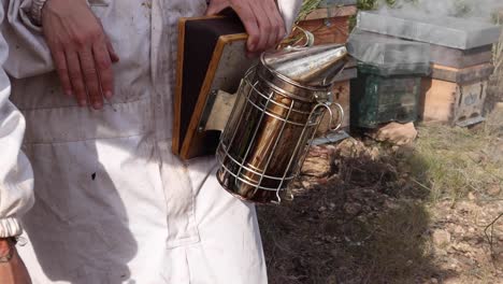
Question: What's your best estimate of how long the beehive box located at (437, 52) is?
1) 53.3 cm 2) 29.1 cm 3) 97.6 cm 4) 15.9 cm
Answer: 1

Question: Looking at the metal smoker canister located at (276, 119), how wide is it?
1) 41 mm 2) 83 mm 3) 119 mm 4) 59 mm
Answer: 3

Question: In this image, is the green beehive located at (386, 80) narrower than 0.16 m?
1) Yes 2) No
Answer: 2

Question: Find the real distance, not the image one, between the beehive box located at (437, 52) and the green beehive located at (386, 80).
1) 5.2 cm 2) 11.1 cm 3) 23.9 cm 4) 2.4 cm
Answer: 3

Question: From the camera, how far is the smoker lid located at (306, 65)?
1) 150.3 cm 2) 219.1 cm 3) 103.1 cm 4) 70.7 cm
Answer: 1

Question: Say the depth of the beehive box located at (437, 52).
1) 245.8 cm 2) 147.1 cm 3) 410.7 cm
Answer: 3

